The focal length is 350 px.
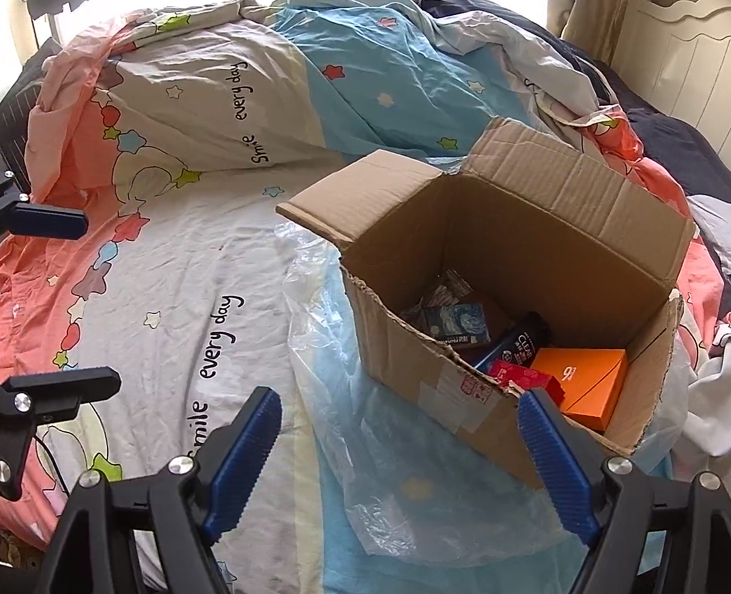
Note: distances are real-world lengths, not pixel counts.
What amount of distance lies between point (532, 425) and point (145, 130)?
2.385 ft

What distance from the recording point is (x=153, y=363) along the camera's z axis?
373 mm

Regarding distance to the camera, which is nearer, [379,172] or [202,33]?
[379,172]

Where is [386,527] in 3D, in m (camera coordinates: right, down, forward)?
(0.012, 0.172, 0.224)

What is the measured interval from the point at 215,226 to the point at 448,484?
18.58 inches

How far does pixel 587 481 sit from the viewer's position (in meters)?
0.06

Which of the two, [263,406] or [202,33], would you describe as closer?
[263,406]

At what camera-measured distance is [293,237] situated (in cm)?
47.1

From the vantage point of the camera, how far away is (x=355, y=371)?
0.37m

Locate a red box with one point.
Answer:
(523, 376)

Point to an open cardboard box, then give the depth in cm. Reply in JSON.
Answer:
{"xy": [443, 399], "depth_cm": 25.9}

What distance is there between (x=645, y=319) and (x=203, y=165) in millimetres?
706

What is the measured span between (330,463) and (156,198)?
577mm

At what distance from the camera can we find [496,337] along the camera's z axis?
0.36 metres

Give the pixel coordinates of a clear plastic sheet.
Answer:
(397, 481)

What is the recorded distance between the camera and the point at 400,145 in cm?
55.7

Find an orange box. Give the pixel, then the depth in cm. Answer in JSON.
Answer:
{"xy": [586, 376], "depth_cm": 26.3}

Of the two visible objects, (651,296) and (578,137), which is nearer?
(651,296)

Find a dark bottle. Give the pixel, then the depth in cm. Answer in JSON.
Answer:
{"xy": [518, 345], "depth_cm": 33.3}

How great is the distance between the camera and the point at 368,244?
0.28 m

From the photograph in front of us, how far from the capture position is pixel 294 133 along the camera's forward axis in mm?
532

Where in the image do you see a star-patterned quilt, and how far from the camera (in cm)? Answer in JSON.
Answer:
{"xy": [166, 263], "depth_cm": 46.9}

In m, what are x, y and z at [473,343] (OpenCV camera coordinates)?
(0.105, 0.045, 0.332)
